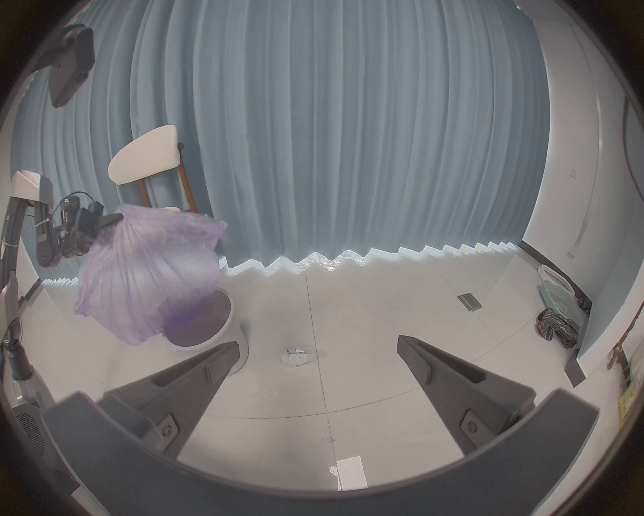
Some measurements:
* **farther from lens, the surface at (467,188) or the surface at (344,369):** surface at (467,188)
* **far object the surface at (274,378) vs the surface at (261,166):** surface at (261,166)
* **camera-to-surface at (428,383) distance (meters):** 0.06
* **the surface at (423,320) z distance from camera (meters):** 0.68
